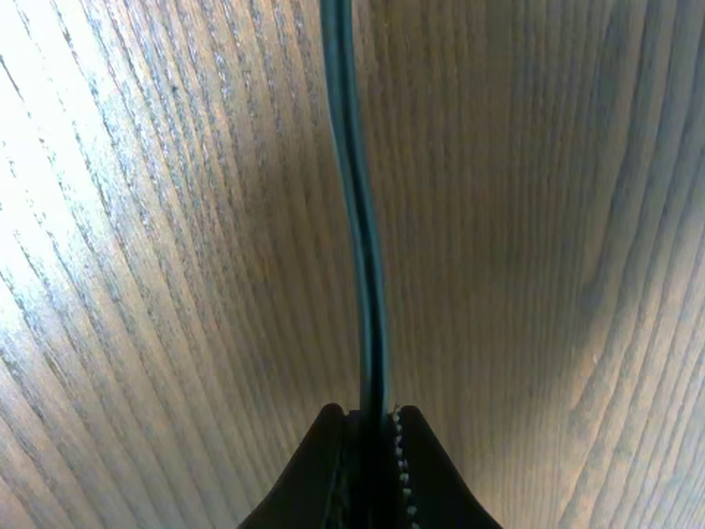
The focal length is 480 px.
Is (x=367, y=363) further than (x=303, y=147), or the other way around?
(x=367, y=363)

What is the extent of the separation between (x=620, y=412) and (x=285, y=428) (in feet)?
0.472

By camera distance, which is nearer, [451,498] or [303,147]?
[451,498]

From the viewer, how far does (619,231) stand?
14.5cm

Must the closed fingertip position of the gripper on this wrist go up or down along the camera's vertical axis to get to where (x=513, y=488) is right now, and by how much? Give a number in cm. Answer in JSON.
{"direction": "down", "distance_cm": 6.0}

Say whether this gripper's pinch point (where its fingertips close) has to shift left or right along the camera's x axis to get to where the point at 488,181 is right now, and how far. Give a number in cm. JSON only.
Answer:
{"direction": "right", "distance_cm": 3.2}

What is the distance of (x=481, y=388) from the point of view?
0.159m

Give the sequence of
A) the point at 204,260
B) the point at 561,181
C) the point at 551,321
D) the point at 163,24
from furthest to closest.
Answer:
the point at 551,321 > the point at 561,181 > the point at 204,260 > the point at 163,24

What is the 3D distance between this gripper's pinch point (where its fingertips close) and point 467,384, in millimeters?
71

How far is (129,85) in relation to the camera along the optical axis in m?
0.089

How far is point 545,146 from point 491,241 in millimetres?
29

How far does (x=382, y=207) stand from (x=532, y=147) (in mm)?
43

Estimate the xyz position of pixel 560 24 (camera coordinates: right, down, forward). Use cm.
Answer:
(4.8, -5.6, 10.8)

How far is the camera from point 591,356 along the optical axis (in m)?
0.170

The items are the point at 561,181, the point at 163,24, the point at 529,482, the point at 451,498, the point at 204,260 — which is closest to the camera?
the point at 451,498

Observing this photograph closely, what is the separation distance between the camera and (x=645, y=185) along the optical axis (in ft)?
0.459

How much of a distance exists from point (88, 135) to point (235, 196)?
0.096 feet

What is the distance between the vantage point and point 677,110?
0.428ft

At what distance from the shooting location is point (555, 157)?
0.126m

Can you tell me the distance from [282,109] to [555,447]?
0.563 feet

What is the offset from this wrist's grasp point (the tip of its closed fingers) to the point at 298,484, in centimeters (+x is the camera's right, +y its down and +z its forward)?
(-1.0, -0.4, -3.1)

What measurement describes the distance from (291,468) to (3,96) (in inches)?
3.13

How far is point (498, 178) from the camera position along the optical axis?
0.403 feet

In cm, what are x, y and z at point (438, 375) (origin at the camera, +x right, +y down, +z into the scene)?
(2.7, 3.5, 15.0)

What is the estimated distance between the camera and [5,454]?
0.384 feet

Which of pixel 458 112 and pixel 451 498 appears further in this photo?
pixel 458 112

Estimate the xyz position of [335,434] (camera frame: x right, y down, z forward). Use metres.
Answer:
(-0.003, 0.028, 0.080)
